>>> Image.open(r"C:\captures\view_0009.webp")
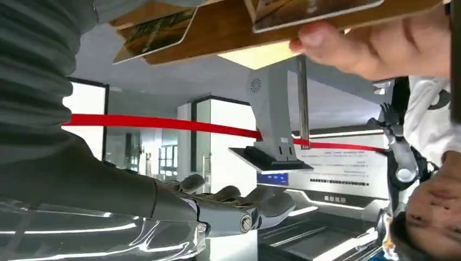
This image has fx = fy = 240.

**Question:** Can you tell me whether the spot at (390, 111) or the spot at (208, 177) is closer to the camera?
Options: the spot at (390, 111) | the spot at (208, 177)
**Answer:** the spot at (390, 111)

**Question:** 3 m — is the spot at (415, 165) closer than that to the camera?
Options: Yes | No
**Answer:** Yes

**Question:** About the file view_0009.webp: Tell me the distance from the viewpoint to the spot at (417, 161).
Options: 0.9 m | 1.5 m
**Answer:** 1.5 m

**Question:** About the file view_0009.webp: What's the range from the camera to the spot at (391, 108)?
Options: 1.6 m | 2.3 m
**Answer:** 1.6 m

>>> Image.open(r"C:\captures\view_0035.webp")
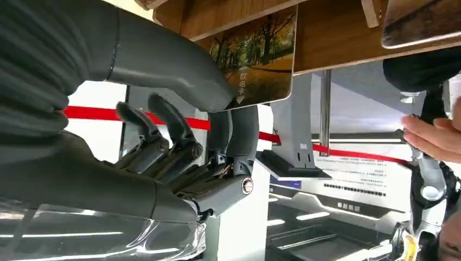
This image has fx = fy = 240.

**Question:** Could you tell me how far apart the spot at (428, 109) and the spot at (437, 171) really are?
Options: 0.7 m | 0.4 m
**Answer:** 0.4 m

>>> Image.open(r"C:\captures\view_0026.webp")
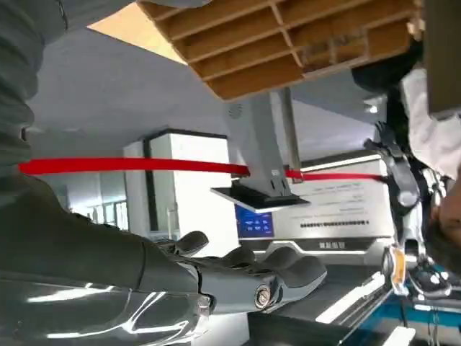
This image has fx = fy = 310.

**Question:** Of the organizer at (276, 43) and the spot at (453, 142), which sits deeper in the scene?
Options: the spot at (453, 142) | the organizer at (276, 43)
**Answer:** the spot at (453, 142)

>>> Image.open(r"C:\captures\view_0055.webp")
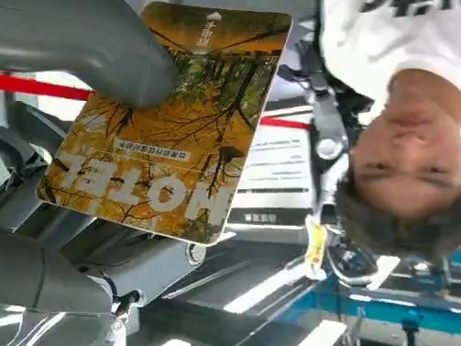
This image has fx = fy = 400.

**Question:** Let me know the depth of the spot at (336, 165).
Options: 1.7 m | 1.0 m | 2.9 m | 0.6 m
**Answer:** 1.7 m

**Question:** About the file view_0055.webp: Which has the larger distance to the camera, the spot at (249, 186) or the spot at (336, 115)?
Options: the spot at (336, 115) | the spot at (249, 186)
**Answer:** the spot at (249, 186)

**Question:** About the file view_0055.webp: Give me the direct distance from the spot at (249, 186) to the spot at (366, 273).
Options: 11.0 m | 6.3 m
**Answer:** 6.3 m

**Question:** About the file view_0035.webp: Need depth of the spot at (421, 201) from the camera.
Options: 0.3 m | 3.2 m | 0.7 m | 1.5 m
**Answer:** 1.5 m

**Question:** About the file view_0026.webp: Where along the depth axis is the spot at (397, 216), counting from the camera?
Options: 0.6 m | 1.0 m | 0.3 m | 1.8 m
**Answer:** 1.8 m

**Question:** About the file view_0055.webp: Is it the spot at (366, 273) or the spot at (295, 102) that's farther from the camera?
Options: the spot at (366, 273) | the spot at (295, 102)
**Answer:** the spot at (295, 102)

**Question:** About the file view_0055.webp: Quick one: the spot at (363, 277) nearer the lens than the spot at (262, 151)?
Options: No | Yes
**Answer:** Yes

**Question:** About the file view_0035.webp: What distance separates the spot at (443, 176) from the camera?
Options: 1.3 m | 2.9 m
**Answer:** 1.3 m

